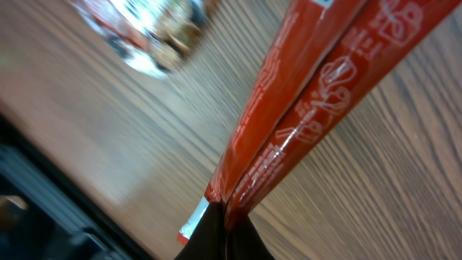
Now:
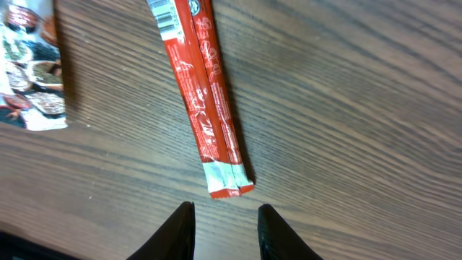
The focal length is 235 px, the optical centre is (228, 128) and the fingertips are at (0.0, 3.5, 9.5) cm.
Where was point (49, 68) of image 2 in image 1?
[190, 32]
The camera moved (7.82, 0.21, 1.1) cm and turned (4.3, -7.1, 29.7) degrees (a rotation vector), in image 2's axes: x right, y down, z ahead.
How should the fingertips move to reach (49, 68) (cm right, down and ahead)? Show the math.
Same point in image 1: (190, 32)
Lens distortion: small
Without the rotation = (190, 32) rotated by (-4.3, 7.1, -29.7) degrees = (183, 76)
Disparity in x = 183 - 49 = 134 px
Pixels from centre = 183 - 228 = -45 px
Depth = (focal length · move right - pixels from centre · move ahead) / disparity = (235 · 7.82 - (-45) · 1.1) / 134 = (1837.7 - (-49.5)) / 134 = 1887.2 / 134 = 14.1 cm
Right of the camera ≈ -10.9 cm
Down from the camera ≈ -3.6 cm
Offset = (right, down, depth) - fingertips = (-10.9, -3.6, 14.1) - (0.0, 3.5, 9.5) = (-10.9, -7.1, 4.6) cm
If I closed now, would that point be between the fingertips? no
